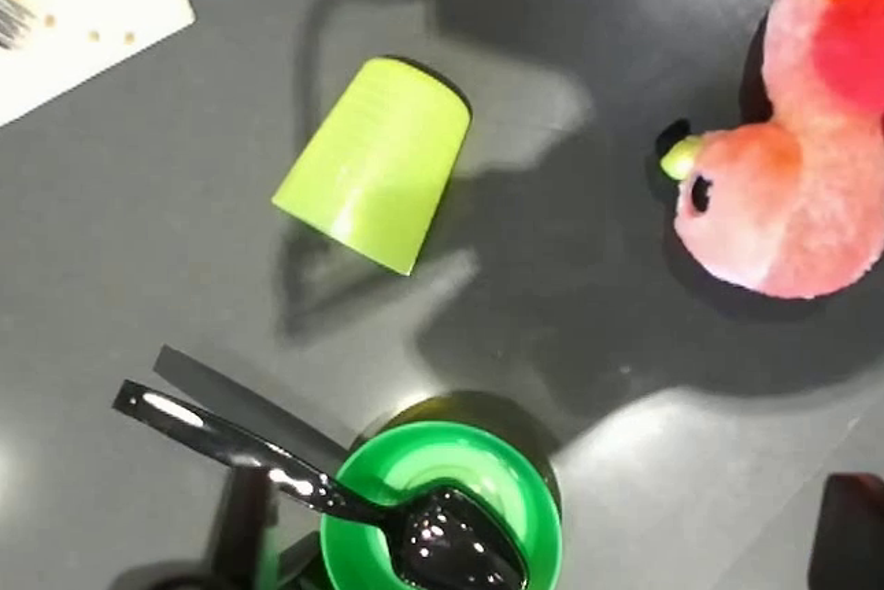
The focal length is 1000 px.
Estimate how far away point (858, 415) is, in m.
0.49
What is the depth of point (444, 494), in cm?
52.1
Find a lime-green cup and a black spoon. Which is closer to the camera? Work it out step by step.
Lime-green cup: pixel (361, 190), depth ≈ 45.5 cm
Black spoon: pixel (452, 550), depth ≈ 52.1 cm
Compare the depths: 45.5 < 52.1
Closer to the camera: lime-green cup
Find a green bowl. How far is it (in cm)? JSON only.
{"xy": [422, 454], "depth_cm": 53.1}
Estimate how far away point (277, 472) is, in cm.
51.6
